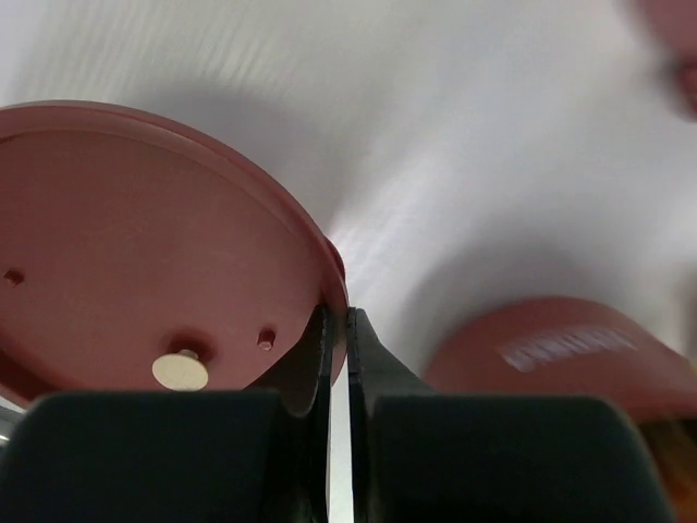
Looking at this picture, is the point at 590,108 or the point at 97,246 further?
the point at 590,108

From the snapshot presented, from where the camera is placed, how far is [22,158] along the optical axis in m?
0.12

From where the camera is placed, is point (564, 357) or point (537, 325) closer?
point (564, 357)

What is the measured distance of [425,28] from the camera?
0.567 ft

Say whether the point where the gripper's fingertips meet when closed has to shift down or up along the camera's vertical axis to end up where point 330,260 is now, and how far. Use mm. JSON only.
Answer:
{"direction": "up", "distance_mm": 21}

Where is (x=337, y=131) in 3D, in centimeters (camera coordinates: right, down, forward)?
(-0.6, -6.0, 18.8)

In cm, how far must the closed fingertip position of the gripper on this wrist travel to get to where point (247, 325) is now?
3.5

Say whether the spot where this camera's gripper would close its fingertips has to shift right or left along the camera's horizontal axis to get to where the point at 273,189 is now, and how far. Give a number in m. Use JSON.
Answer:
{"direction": "left", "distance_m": 0.019}

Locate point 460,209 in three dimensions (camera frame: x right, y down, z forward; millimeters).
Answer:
(53, -27, 205)

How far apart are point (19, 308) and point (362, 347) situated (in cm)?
13.1

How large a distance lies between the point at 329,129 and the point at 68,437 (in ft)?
0.57

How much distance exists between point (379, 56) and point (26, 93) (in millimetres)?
149

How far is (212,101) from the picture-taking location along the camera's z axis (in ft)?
0.59

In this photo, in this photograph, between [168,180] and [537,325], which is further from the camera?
[537,325]

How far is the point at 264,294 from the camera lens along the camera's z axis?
14.5cm

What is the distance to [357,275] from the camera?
0.22 meters

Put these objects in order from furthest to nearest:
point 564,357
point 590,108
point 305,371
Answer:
point 590,108
point 564,357
point 305,371

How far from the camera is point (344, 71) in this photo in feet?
0.58

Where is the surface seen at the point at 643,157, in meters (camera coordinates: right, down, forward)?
(0.138, -0.051, 0.198)

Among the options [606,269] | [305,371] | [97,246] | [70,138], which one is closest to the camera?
[305,371]

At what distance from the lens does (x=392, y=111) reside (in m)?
0.19

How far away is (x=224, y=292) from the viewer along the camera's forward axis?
0.14m

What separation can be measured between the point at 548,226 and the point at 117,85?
0.21 meters

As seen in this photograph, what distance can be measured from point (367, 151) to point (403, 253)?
0.05 metres

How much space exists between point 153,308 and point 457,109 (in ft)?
0.49

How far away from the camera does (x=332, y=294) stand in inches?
5.36

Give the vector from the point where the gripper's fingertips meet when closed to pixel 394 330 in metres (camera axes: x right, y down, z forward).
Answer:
(0.026, 0.016, 0.083)
